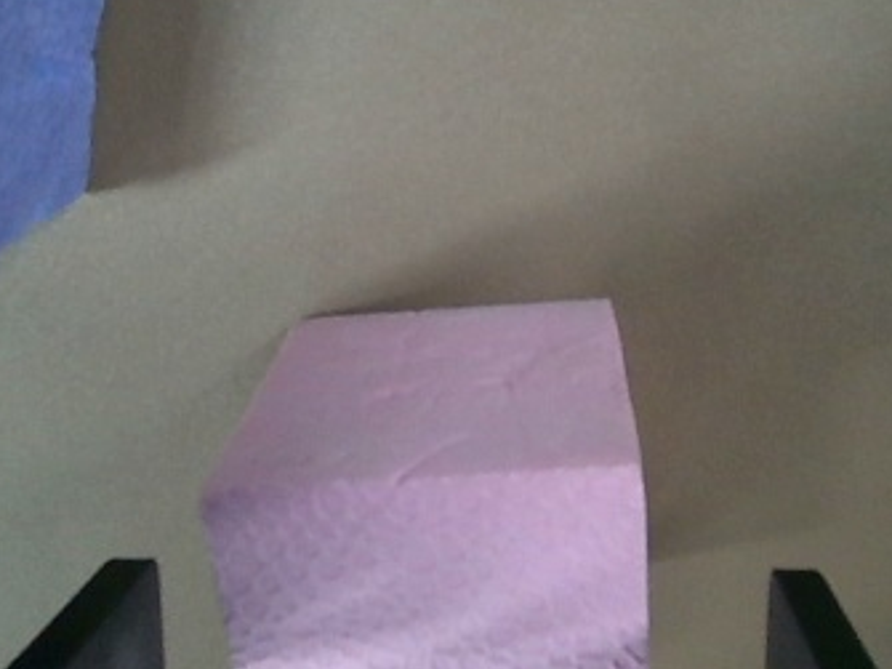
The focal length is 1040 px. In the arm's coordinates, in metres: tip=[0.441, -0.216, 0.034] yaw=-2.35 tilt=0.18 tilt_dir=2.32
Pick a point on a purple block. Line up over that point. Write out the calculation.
Purple block: pixel (424, 502)
Spot straight below the gripper: (465, 623)
Error right in the image ≈ -0.003 m
Error up in the image ≈ 0.033 m
Image right, in the arm's axes = (cos(yaw), sin(yaw)) = (cos(-2.35), sin(-2.35)) = (-0.703, -0.711)
Image up, in the arm's axes = (-sin(yaw), cos(yaw)) = (0.711, -0.703)
Move = error right × image right + error up × image up = -0.003 × (-0.703, -0.711) + 0.033 × (0.711, -0.703) = (0.026, -0.021) m
Goal = tip + move = (0.441, -0.216) + (0.026, -0.021) = (0.467, -0.237) m
Length of the move = √(0.026² + (-0.021)²) = 0.033 m
Lined up before the move (within 0.02 m)? 0.033 ≥ 0.02, so no
